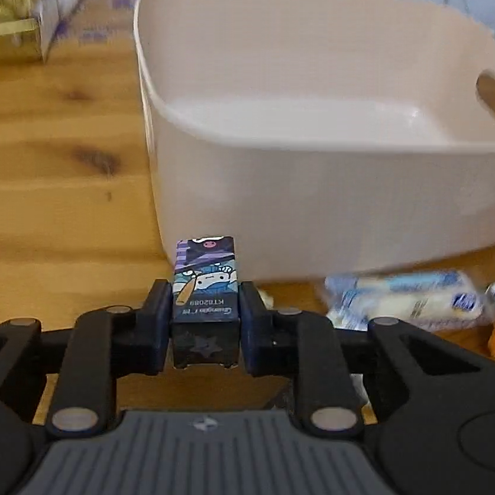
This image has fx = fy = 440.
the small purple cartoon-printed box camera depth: 0.12m.
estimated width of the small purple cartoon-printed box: 0.02m.
